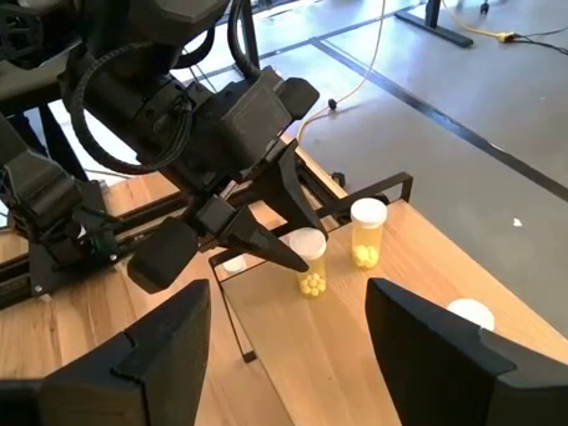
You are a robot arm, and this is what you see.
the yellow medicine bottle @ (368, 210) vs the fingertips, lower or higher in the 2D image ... higher
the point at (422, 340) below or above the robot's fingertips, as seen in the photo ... below
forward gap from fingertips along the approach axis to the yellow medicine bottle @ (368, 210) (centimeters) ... 20
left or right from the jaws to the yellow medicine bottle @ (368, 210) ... right
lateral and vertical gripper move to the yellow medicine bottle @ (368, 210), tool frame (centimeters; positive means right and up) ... 8, -4
